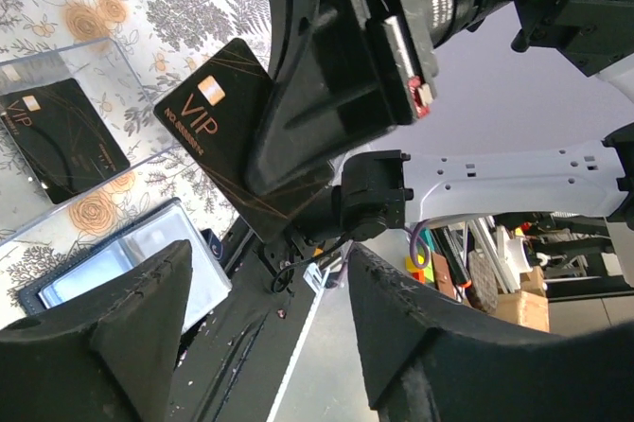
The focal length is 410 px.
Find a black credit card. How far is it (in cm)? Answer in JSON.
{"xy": [74, 156], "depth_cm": 31.6}
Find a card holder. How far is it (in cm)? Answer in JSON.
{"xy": [104, 261], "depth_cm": 31.0}
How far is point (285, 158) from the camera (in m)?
0.196
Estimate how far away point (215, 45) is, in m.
0.503
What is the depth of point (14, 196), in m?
0.282
